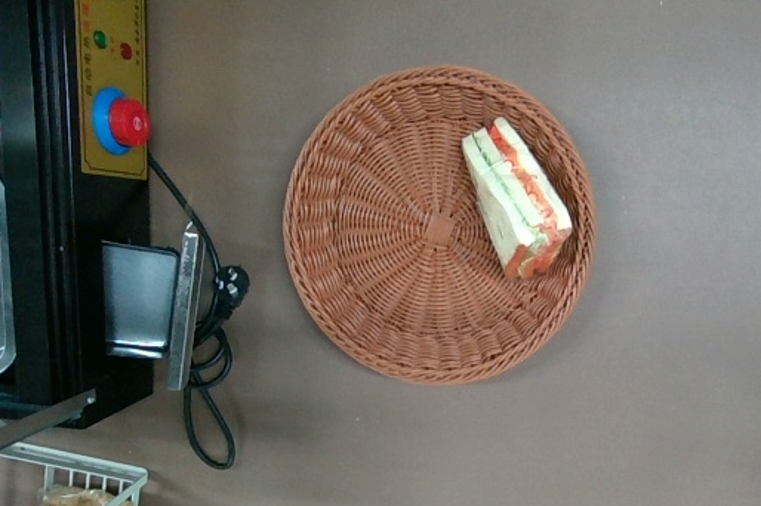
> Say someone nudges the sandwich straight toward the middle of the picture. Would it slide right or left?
Left
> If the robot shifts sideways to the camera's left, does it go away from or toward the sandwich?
Away from
